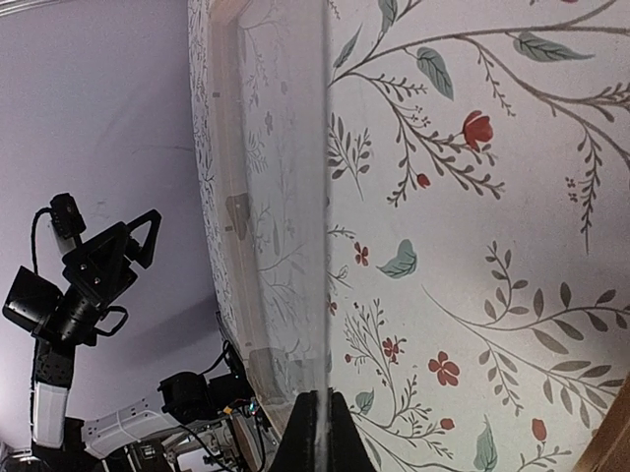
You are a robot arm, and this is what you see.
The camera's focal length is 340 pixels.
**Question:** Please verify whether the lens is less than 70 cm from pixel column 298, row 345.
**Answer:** yes

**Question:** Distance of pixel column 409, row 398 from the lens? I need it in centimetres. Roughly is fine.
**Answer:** 15 cm

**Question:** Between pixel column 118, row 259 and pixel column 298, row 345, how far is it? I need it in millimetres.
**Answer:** 198 mm

